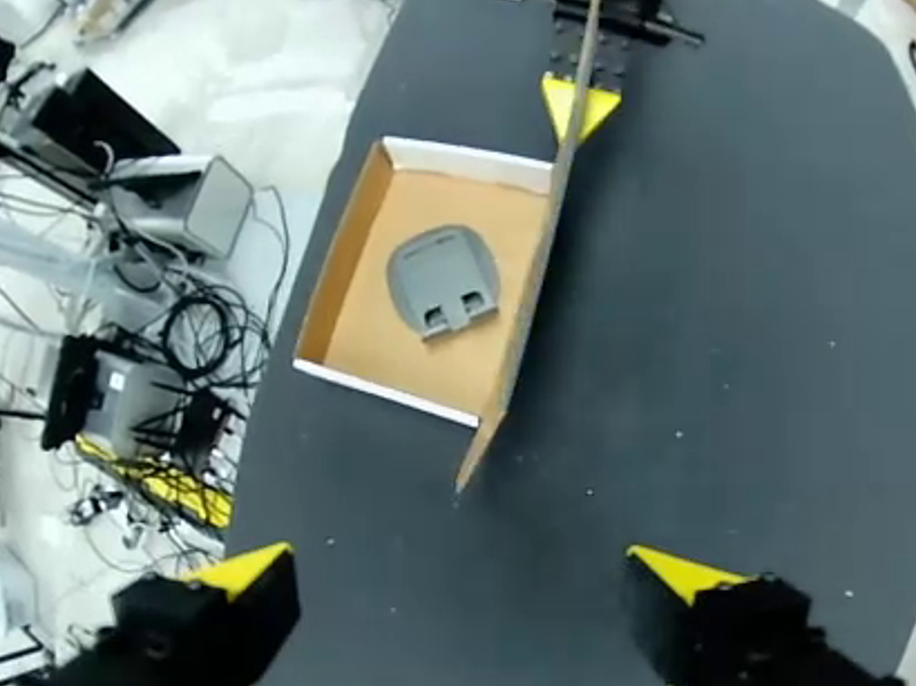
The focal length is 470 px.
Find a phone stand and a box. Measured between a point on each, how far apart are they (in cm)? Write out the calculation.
Phone stand: at (441, 282), depth ≈ 34.3 cm
Box: at (338, 262), depth ≈ 34.9 cm
Difference across the image ≈ 8.3 cm
Depth difference = 34.9 - 34.3 = 0.6 cm
Total distance = √(difference across the image² + depth difference²) = √(8.3² + 0.6²) = 8.3 cm
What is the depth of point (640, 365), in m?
0.34
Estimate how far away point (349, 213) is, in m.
0.35
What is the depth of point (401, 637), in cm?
32.9
